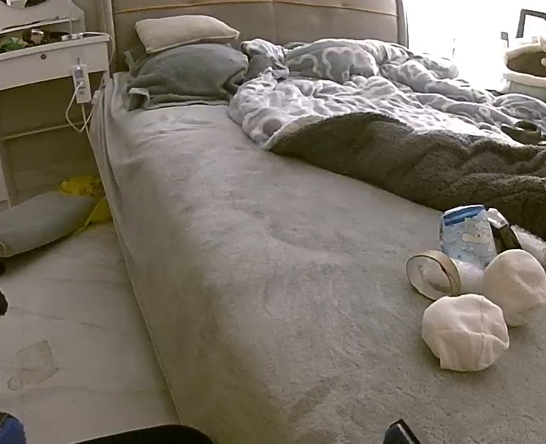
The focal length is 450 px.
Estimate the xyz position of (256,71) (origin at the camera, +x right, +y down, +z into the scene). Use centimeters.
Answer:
(-4.0, -48.9, 139.6)

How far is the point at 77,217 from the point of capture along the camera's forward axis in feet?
4.826

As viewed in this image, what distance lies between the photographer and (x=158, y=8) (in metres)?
1.672

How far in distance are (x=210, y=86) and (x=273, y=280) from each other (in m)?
1.005

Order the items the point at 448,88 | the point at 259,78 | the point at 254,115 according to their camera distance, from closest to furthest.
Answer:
the point at 254,115 → the point at 259,78 → the point at 448,88

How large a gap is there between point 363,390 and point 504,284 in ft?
0.558

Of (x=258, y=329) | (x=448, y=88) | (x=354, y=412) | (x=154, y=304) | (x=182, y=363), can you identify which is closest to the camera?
(x=354, y=412)

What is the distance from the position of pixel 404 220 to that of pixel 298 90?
2.533ft

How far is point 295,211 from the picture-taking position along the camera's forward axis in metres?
0.594

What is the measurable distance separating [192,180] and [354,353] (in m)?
0.457

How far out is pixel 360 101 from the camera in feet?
4.106

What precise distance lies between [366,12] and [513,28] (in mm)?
846

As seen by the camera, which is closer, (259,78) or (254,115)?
(254,115)

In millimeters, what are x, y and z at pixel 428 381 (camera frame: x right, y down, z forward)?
(124, 116, 315)

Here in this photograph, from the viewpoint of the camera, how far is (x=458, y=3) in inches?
88.99

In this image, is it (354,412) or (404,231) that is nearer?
(354,412)

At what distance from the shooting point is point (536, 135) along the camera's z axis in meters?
1.117

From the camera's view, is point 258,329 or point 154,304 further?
point 154,304

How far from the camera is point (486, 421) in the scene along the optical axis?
0.274 m

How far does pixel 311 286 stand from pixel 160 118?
0.825 metres

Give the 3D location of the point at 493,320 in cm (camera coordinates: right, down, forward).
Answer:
(17.9, 7.1, 32.2)

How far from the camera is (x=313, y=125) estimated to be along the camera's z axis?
74.5 centimetres

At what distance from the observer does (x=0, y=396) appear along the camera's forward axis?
772mm
